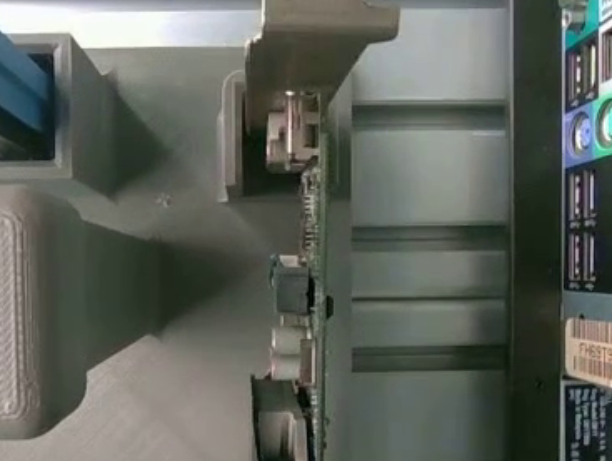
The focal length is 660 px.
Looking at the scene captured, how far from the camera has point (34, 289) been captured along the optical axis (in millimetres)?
70

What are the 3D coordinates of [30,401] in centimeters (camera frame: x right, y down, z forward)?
(-3.1, 1.9, 6.9)

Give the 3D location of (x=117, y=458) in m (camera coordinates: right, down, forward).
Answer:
(-0.061, 0.074, 0.203)

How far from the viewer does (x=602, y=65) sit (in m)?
0.19

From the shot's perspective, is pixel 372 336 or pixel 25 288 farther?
pixel 372 336

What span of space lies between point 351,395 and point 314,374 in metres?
0.08

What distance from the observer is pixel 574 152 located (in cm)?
20.2

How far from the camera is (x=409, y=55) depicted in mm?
225

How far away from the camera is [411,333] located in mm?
220

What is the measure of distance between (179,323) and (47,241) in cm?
13.8

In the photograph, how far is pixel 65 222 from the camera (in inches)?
3.03

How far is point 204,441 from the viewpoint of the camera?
206 mm

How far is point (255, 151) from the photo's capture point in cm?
18.5

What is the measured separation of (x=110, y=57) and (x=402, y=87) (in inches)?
3.75

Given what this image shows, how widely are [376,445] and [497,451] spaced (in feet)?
0.13

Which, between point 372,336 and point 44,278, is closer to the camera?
point 44,278

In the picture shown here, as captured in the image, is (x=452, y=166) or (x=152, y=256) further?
(x=452, y=166)

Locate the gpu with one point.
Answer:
(297, 306)
